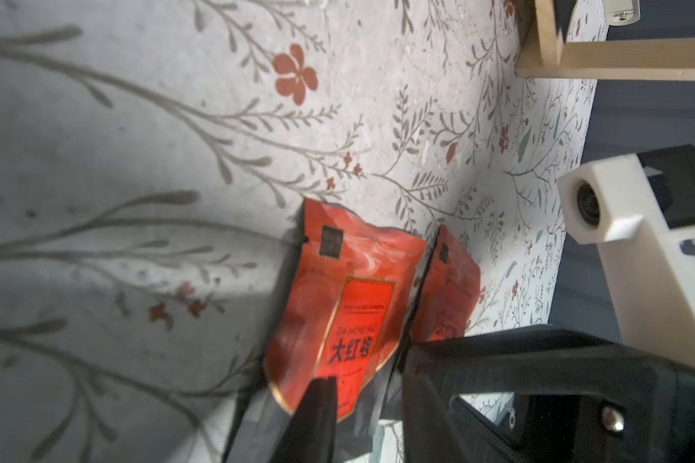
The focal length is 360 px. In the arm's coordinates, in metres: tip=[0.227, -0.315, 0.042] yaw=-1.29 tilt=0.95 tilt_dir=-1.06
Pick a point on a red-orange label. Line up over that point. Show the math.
Red-orange label: at (353, 335)
Where the gripper would land: (304, 357)
Error right in the image: about 0.022 m
Error up in the image: about -0.005 m (measured in the arm's xy plane; from this camera angle, the point appears above the landing spot)
Image right, in the arm's axes = (cos(yaw), sin(yaw)) = (cos(-1.29), sin(-1.29)) = (0.277, -0.961)
Image up, in the arm's axes = (-sin(yaw), cos(yaw)) = (0.961, 0.277)
Move = error right * image right + error up * image up = 0.022 * (0.277, -0.961) + (-0.005) * (0.961, 0.277) = (0.001, -0.023) m
New position = tip + move = (0.227, -0.315) + (0.001, -0.023) = (0.228, -0.338) m
Length of the move = sqrt(0.001^2 + (-0.023)^2) = 0.023 m
Lined up already (within 0.02 m)? 0.023 >= 0.02, so no
